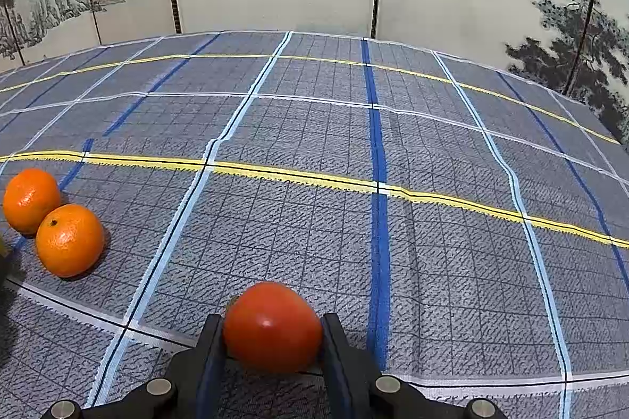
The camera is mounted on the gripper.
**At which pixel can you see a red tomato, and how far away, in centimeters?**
(271, 326), 10.0 cm

